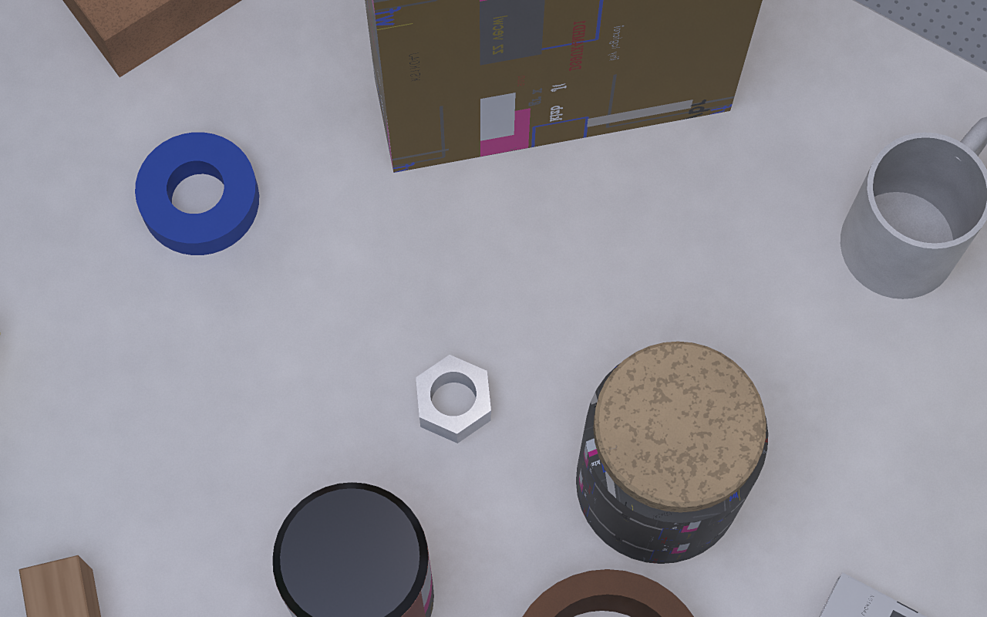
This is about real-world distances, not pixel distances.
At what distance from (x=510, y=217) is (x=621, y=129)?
0.272 feet

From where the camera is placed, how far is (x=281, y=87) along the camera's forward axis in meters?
1.091

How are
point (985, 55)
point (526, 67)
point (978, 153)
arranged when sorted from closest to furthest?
point (526, 67), point (978, 153), point (985, 55)

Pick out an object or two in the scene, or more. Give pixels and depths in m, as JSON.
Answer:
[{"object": "jar", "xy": [670, 451], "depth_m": 0.892}, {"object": "nut", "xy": [449, 375], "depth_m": 1.020}]

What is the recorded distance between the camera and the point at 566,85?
39.76 inches

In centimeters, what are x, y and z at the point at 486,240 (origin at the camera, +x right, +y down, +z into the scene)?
(-0.4, -3.8, 106.1)

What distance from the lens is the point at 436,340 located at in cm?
104.2

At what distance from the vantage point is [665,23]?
3.161 ft

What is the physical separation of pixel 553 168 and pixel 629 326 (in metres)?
0.104

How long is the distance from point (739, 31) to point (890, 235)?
0.435ft

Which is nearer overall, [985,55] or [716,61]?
[716,61]

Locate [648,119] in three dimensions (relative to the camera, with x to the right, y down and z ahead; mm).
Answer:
(88, -107, 1075)

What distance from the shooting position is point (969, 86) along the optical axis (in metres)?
1.093

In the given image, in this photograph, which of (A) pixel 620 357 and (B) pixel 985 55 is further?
(B) pixel 985 55

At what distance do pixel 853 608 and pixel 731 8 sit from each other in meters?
0.317

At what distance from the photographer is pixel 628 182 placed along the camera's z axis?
1073mm

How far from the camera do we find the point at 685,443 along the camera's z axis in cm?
89.3

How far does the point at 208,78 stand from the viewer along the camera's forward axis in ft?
3.585
